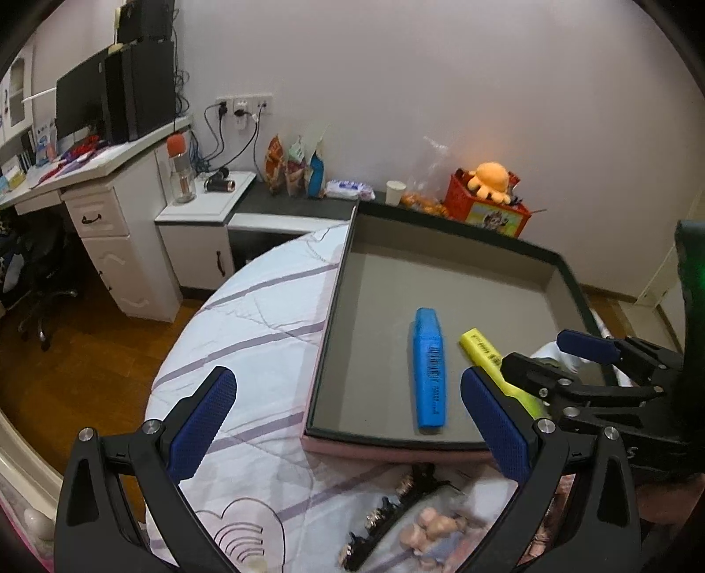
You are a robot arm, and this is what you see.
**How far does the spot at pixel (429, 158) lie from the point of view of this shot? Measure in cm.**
It's roughly 91.5 centimeters from the lens.

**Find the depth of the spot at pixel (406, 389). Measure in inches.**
Depth: 7.8 inches.

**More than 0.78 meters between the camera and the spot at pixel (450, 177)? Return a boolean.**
True

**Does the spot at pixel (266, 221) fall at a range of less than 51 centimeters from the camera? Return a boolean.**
False

